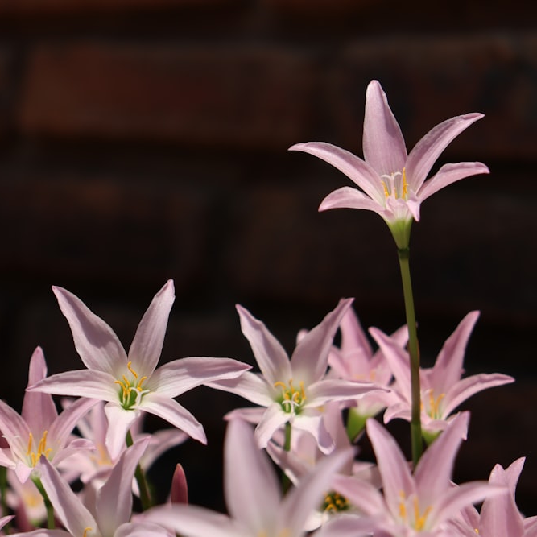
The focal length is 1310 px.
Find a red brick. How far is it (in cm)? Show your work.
Position in the image: (168, 94)
Edge pixels: (26, 89), (311, 99)
Apparent size = √((311 - 26)² + (99 - 89)²) = 285 px
Real size ≈ 20.8 cm
Distance from the camera = focal length · real size / apparent size = 1310 · 20.8 / 285 = 95.6 cm
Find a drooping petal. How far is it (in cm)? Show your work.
Position in the image: (192, 373)
Edge pixels: (146, 384), (249, 365)
Apparent size = √((249 - 146)² + (384 - 365)²) = 105 px
Real size ≈ 3.8 cm
Distance from the camera = focal length · real size / apparent size = 1310 · 3.8 / 105 = 47.4 cm
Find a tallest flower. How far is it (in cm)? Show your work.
Position in the image: (392, 166)
Edge pixels: (292, 150), (484, 164)
Apparent size = √((484 - 292)² + (164 - 150)²) = 193 px
Real size ≈ 7.0 cm
Distance from the camera = focal length · real size / apparent size = 1310 · 7.0 / 193 = 47.5 cm
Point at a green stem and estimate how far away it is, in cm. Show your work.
Position in the image: (413, 356)
Edge pixels: (405, 248), (415, 467)
Apparent size = √((415 - 405)² + (467 - 248)²) = 219 px
Real size ≈ 7.6 cm
Distance from the camera = focal length · real size / apparent size = 1310 · 7.6 / 219 = 45.5 cm
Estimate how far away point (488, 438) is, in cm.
85.4
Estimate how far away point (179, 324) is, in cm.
95.0
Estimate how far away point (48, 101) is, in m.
1.00
